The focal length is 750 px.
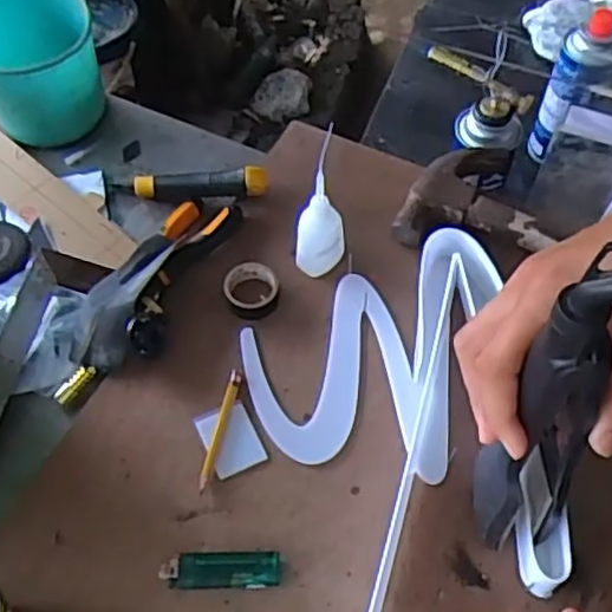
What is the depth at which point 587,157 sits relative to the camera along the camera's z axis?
698 millimetres

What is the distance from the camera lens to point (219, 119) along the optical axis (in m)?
1.608

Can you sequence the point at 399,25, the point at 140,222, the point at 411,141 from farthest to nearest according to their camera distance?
1. the point at 399,25
2. the point at 411,141
3. the point at 140,222

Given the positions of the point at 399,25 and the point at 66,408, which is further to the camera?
the point at 399,25

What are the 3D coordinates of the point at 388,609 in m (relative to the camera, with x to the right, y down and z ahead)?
(0.055, 0.204, 0.494)

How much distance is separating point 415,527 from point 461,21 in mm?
824

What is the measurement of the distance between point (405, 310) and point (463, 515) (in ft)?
0.576

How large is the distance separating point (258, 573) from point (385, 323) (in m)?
0.222

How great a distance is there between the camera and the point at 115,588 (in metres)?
0.504

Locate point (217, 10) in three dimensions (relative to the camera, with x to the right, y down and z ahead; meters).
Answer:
(-0.190, -0.640, 1.661)

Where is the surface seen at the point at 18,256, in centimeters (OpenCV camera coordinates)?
(-24.8, -4.2, 65.4)

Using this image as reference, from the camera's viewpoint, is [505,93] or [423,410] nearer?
[423,410]

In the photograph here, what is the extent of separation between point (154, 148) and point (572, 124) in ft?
1.294

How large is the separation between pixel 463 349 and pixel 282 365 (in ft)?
0.740

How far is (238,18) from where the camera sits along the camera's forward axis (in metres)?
1.743

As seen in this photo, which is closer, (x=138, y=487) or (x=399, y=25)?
(x=138, y=487)

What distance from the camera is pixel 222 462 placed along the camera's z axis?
1.805ft

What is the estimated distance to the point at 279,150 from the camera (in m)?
0.712

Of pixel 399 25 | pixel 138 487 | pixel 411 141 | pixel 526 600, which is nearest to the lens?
pixel 526 600

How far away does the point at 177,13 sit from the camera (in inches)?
61.90

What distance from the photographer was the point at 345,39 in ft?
5.792

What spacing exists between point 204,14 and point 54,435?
1.262 m

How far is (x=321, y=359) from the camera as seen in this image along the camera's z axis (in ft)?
1.944
